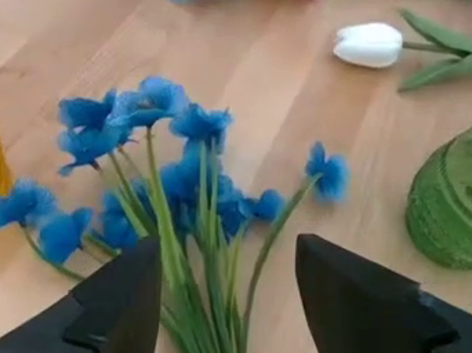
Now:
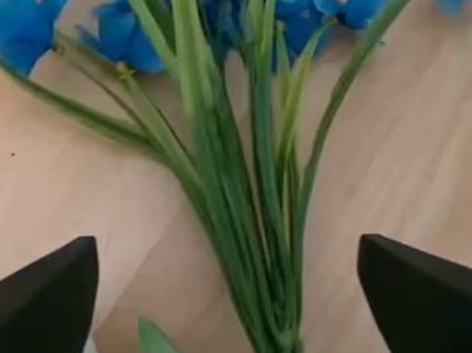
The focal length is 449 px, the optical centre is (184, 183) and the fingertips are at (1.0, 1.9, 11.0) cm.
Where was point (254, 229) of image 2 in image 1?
out of view
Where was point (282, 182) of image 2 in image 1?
[229, 324]
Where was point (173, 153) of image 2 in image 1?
[163, 315]
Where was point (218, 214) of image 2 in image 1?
out of view
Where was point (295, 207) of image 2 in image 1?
[240, 340]
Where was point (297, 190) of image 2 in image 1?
[239, 328]
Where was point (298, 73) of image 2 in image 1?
[234, 250]
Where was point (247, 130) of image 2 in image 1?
[205, 291]
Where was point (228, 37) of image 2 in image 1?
[186, 227]
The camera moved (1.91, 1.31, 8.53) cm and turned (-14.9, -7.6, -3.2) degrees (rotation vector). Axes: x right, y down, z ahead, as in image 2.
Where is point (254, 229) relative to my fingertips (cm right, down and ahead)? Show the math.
In image 1: out of view, so can't triangulate
Estimated depth ≈ 13.0 cm
Right of the camera = (x − centre x) × depth ÷ focal length = (254 − 184) × 13.0 ÷ 449 = 2.0 cm
Down from the camera = (y − centre y) × depth ÷ focal length = (229 − 183) × 13.0 ÷ 449 = 1.3 cm
From the fingertips = (right, down, depth) − fingertips = (2.0, 1.3, 13.0) − (1.0, 1.9, 11.0) = (1.0, -0.6, 2.0) cm
Is that point where the fingertips would close? no
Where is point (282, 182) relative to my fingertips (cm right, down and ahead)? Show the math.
In image 1: (229, 324)
Lens distortion: small
Corrected for the turn = (229, 324) rotated by (14.9, 7.6, 3.2) degrees = (282, 208)
Disparity in y = 208 − 182 = 26 px
Pixels from centre = 208 − 183 = 25 px
Depth = (focal length × move down − pixels from centre × move ahead) ÷ disparity = (449 × 1.31 − 25 × 8.53) ÷ 26 = (588.19 − 213.25) ÷ 26 = 374.94 ÷ 26 = 14.4 cm
Right of the camera = (x − centre x) × depth ÷ focal length = (282 − 184) × 14.4 ÷ 449 = 3.1 cm
Down from the camera = (y − centre y) × depth ÷ focal length = (182 − 183) × 14.4 ÷ 449 = 0.0 cm
From the fingertips = (right, down, depth) − fingertips = (3.1, 0.0, 14.4) − (1.0, 1.9, 11.0) = (2.1, -1.9, 3.4) cm
Is that point where the fingertips would close? no
